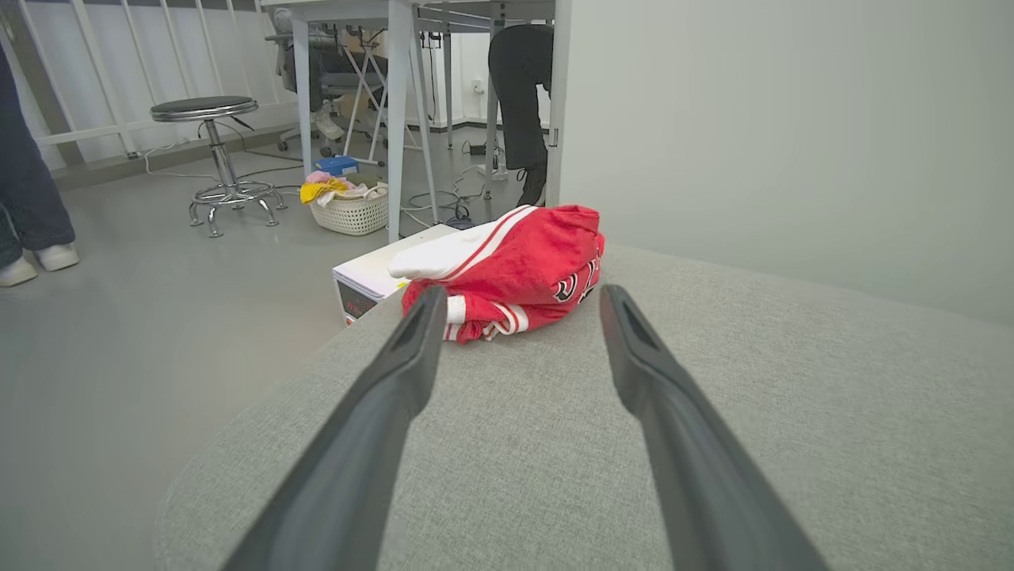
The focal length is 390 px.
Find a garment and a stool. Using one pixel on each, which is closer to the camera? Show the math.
Garment: pixel (515, 270), depth ≈ 31.0 cm
Stool: pixel (205, 105), depth ≈ 124.3 cm
Comparison: 31.0 < 124.3
Closer: garment
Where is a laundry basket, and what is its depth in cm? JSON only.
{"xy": [348, 207], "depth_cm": 132.1}
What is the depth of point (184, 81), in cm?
221.6
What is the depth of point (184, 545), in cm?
22.1
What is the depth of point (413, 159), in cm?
239.2
